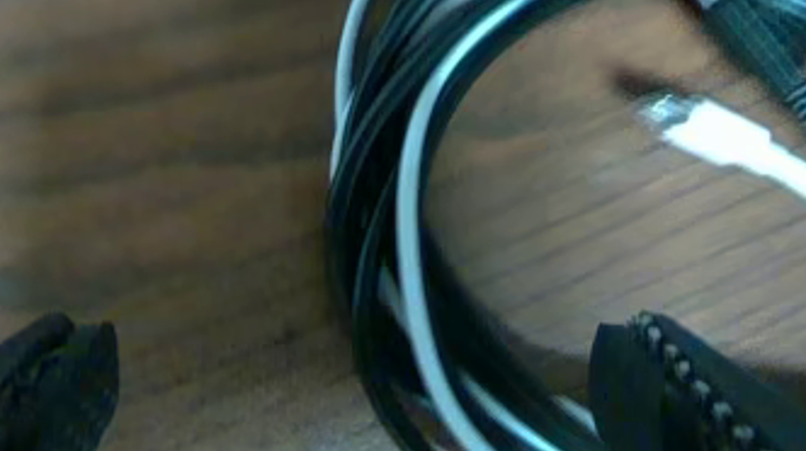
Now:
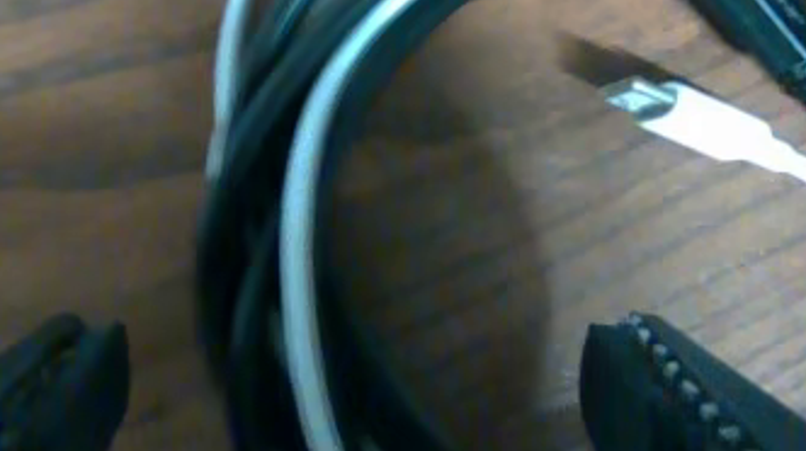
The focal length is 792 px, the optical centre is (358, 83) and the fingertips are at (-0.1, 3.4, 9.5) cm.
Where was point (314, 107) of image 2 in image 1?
[416, 118]
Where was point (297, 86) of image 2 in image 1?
[401, 99]
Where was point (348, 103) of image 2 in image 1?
[441, 113]
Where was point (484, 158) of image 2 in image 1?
[541, 152]
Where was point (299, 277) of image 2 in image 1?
[409, 247]
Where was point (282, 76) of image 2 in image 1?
[390, 90]
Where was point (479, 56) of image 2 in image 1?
[538, 72]
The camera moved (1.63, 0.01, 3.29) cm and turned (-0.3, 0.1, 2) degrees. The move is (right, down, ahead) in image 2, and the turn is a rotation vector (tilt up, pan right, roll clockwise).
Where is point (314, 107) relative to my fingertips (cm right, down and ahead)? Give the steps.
Match in image 1: (416, 118)
Lens distortion: small
With the camera's turn undone = (416, 118) rotated by (0.3, -0.1, -2) degrees = (416, 112)
Shift in x = 416 − 314 = 102 px
Pixels from centre = 416 − 358 = 58 px
Depth = (focal length × move right − pixels from centre × move ahead) / shift = (792 × 1.63 − 58 × 3.29) / 102 = (1290.96 − 190.82) / 102 = 1100.14 / 102 = 10.8 cm
Right of the camera = (x − centre x) × depth / focal length = (314 − 358) × 10.8 / 792 = -0.6 cm
Down from the camera = (y − centre y) × depth / focal length = (107 − 83) × 10.8 / 792 = 0.3 cm
Offset = (right, down, depth) − fingertips = (-0.6, 0.3, 10.8) − (-0.1, 3.4, 9.5) = (-0.5, -3.1, 1.3) cm
Is that point where the fingertips would close? no
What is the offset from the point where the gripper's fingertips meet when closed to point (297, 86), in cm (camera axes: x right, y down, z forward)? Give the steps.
Match in image 1: (401, 99)
Lens distortion: small
With the camera's turn undone = (401, 99) rotated by (0.3, -0.1, -2) degrees = (400, 93)
Shift in x = 400 − 297 = 103 px
Pixels from centre = 400 − 358 = 42 px
Depth = (focal length × move right − pixels from centre × move ahead) / shift = (792 × 1.63 − 42 × 3.29) / 103 = (1290.96 − 138.18) / 103 = 1152.78 / 103 = 11.2 cm
Right of the camera = (x − centre x) × depth / focal length = (297 − 358) × 11.2 / 792 = -0.9 cm
Down from the camera = (y − centre y) × depth / focal length = (86 − 83) × 11.2 / 792 = 0.0 cm
Offset = (right, down, depth) − fingertips = (-0.9, 0.0, 11.2) − (-0.1, 3.4, 9.5) = (-0.8, -3.4, 1.7) cm
Is that point where the fingertips would close? no
